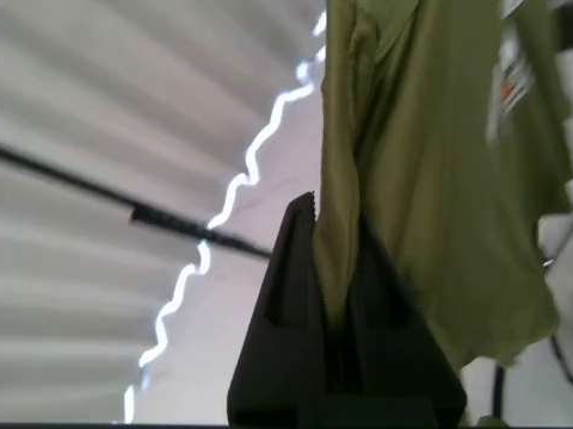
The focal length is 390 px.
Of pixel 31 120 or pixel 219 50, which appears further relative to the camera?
pixel 219 50

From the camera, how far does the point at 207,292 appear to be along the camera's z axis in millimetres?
1554

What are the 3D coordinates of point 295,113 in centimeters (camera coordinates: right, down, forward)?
(3.7, -40.3, 155.4)

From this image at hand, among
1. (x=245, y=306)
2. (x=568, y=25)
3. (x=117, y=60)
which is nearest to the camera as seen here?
(x=568, y=25)

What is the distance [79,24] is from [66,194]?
49.5 centimetres

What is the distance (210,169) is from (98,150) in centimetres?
42.5

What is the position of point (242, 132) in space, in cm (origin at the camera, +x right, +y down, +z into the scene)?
(-17.3, -32.7, 155.9)

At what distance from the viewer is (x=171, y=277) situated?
1602mm

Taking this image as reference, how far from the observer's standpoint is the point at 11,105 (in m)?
1.01

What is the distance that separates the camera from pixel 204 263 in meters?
1.60

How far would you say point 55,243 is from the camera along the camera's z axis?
123.3 cm

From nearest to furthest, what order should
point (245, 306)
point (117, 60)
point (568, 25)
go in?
point (568, 25) < point (117, 60) < point (245, 306)

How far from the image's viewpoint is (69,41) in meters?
1.04

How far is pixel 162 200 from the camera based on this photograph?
1439 millimetres

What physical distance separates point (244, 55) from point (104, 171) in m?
0.63

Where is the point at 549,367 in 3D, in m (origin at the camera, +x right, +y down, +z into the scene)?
(0.569, 0.332, 0.830)

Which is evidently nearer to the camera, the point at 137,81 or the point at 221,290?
the point at 137,81

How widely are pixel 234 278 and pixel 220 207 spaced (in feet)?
1.04

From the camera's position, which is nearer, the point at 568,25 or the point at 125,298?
the point at 568,25

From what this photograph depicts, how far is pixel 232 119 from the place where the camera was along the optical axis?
1.49 m

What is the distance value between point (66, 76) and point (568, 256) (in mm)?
1255

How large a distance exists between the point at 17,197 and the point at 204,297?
736 millimetres

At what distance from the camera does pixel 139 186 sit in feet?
4.45
